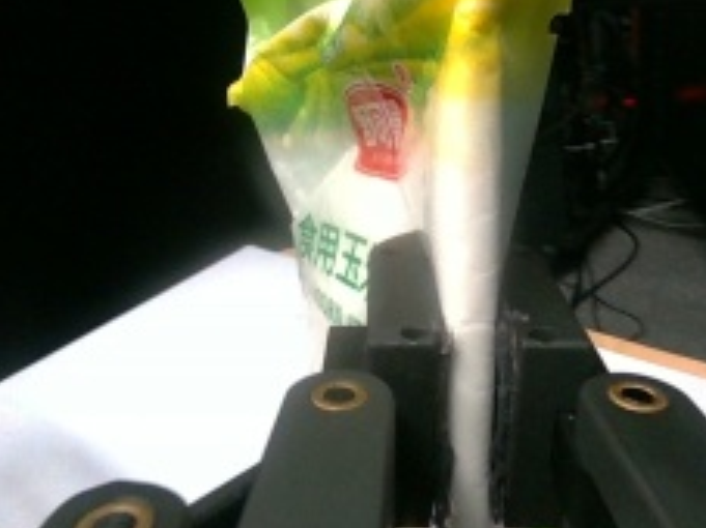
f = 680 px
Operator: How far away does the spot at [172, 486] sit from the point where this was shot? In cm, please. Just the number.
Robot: 49
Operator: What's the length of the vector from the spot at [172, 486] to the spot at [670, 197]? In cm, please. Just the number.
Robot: 205
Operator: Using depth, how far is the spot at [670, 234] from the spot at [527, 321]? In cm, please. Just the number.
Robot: 208
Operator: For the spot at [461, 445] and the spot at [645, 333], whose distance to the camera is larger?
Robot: spot at [645, 333]
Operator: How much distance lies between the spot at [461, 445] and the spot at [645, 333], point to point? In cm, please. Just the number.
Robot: 164
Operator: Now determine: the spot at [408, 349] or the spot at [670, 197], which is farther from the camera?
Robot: spot at [670, 197]
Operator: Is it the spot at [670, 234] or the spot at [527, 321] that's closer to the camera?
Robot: spot at [527, 321]
